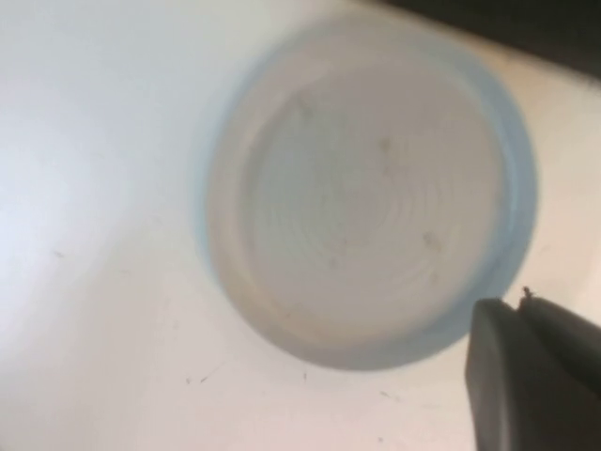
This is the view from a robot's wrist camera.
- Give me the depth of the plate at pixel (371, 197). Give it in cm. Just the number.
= 31.9
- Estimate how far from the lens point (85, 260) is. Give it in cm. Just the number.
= 37.9
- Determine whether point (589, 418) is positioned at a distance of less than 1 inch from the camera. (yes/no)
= No
